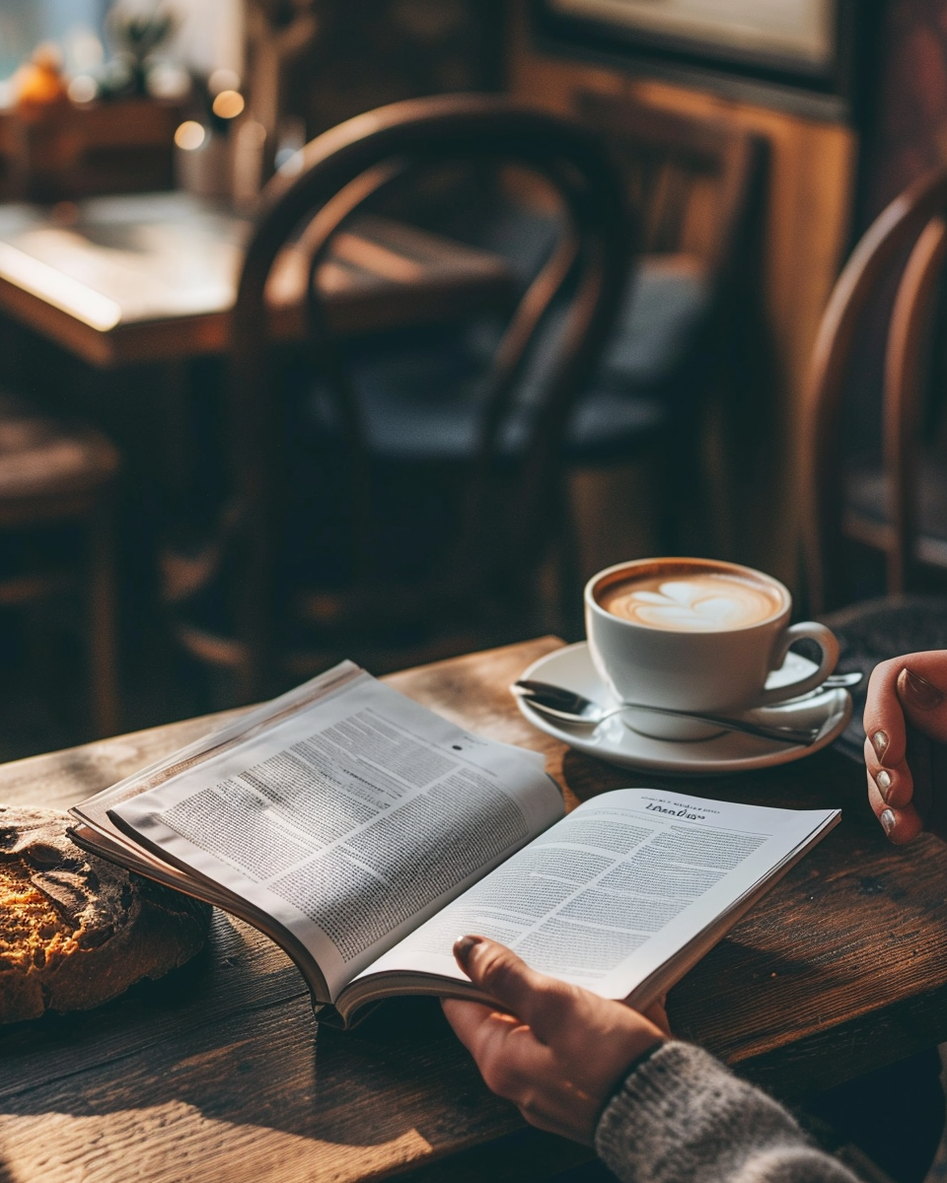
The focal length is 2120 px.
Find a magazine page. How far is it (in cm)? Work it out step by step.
Position in the image: (616, 888)
Opposite edges: (360, 977), (836, 814)
Size in the image = √((836 - 360)² + (977 - 814)²) = 503 px
True size ≈ 23.0 cm
Distance = focal length · true size / size in the image = 2120 · 23.0 / 503 = 96.9 cm
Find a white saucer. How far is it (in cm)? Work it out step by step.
Position in the image: (670, 750)
Opposite edges: (519, 705), (834, 738)
Size in the image = √((834 - 519)² + (738 - 705)²) = 317 px
True size ≈ 16.8 cm
Distance = focal length · true size / size in the image = 2120 · 16.8 / 317 = 112.4 cm
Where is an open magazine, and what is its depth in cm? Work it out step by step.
Position in the image: (433, 851)
Opposite edges: (84, 803), (759, 892)
Size in the image = √((759 - 84)² + (892 - 803)²) = 681 px
True size ≈ 32.0 cm
Distance = focal length · true size / size in the image = 2120 · 32.0 / 681 = 99.6 cm
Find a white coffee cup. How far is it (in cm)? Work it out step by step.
Position in the image: (693, 639)
Opposite edges: (587, 629), (836, 656)
Size in the image = √((836 - 587)² + (656 - 629)²) = 250 px
True size ≈ 13.2 cm
Distance = focal length · true size / size in the image = 2120 · 13.2 / 250 = 111.9 cm
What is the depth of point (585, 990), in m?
0.90
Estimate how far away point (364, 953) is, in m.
0.95
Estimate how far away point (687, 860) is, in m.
0.98
